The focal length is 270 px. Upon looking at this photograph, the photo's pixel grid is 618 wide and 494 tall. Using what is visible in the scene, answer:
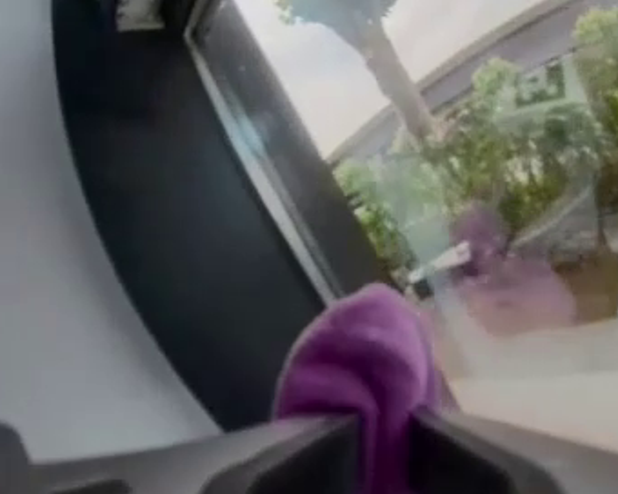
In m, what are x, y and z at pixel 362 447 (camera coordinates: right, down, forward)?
(0.018, 0.079, 0.090)

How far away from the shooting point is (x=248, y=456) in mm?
62

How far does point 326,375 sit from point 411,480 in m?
0.06

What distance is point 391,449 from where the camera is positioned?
87mm

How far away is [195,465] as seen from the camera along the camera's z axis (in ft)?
0.19

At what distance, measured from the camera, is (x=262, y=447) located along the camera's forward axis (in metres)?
0.07

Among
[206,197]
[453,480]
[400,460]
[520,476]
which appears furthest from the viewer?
[206,197]

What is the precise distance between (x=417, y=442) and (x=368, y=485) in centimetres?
3.1

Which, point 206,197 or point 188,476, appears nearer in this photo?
point 188,476

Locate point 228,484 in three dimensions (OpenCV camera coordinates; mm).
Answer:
(-22, 53, 51)

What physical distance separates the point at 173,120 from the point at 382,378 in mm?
249

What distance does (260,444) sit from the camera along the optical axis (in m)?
0.07

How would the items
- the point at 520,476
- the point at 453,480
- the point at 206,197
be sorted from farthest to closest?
the point at 206,197 > the point at 453,480 > the point at 520,476

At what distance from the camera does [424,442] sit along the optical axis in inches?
3.05

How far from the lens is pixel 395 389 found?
9.2cm

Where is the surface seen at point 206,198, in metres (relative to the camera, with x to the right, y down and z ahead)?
(-0.083, -0.039, 0.225)

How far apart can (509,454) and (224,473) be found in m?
0.07

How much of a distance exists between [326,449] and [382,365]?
0.04 m

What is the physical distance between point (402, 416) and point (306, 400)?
0.04m

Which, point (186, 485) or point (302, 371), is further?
point (302, 371)

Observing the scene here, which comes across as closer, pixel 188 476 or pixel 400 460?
pixel 188 476

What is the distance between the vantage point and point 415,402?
9.0 cm

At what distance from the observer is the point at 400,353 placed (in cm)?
9.6
